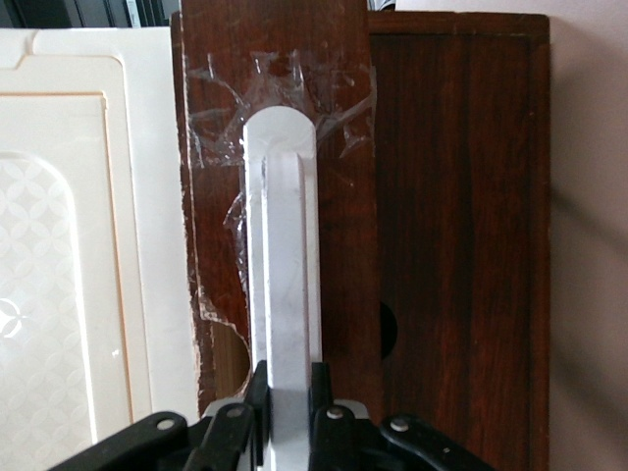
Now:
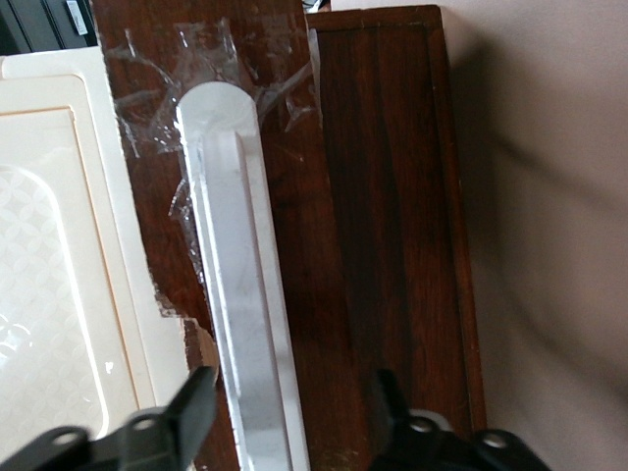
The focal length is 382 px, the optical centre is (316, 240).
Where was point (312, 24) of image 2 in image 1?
[396, 24]
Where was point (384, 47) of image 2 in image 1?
[477, 60]
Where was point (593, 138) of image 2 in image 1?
out of view
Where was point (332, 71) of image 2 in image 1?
[412, 81]
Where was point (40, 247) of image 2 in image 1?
[48, 251]
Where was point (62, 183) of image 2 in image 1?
[82, 180]
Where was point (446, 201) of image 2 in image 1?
[531, 251]
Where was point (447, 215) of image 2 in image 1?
[530, 268]
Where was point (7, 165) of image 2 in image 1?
[24, 152]
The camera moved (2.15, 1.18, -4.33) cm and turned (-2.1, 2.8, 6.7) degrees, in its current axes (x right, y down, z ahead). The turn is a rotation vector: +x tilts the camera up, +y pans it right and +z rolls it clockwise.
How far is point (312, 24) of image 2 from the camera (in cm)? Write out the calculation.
Match in image 1: (396, 24)
Lens distortion: small
Without the rotation = (396, 24) rotated by (2.1, -2.8, -6.7) degrees = (351, 0)
Parallax in x = 351 − 312 = 39 px
Pixels from centre = 351 − 316 = 35 px
Depth = (focal length × move right − pixels from centre × move ahead) ÷ parallax = (382 × 2.15 − 35 × (-4.33)) ÷ 39 = (821.3 − (-151.55)) ÷ 39 = 972.85 ÷ 39 = 24.9 cm
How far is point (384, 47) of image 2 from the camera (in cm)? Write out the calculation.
Match in image 1: (477, 60)
Lens distortion: small
Without the rotation = (477, 60) rotated by (2.1, -2.8, -6.7) degrees = (436, 29)
Parallax in x = 436 − 384 = 52 px
Pixels from centre = 436 − 316 = 120 px
Depth = (focal length × move right − pixels from centre × move ahead) ÷ parallax = (382 × 2.15 − 120 × (-4.33)) ÷ 52 = (821.3 − (-519.6)) ÷ 52 = 1340.9 ÷ 52 = 25.8 cm
